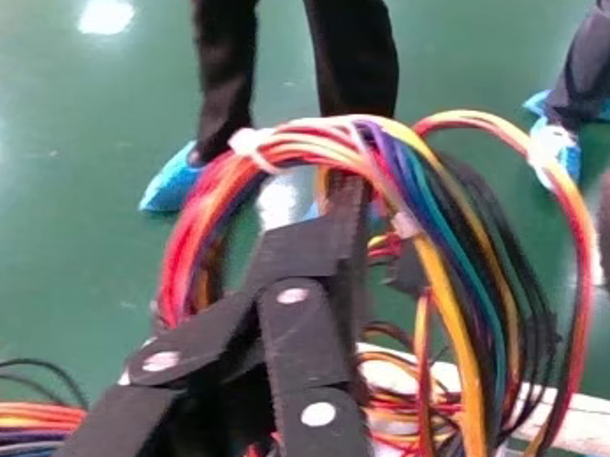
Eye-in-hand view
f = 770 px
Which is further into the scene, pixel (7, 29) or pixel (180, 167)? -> pixel (7, 29)
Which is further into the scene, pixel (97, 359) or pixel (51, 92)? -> pixel (51, 92)
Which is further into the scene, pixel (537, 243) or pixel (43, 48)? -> pixel (43, 48)
